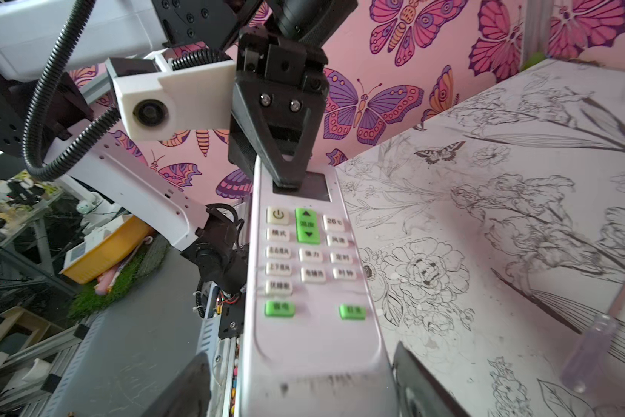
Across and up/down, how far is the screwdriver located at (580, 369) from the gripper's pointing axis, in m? 0.253 meters right / 0.127 meters down
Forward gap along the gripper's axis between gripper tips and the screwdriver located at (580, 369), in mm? About 84 millimeters
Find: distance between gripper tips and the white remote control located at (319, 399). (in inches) About 0.6 inches
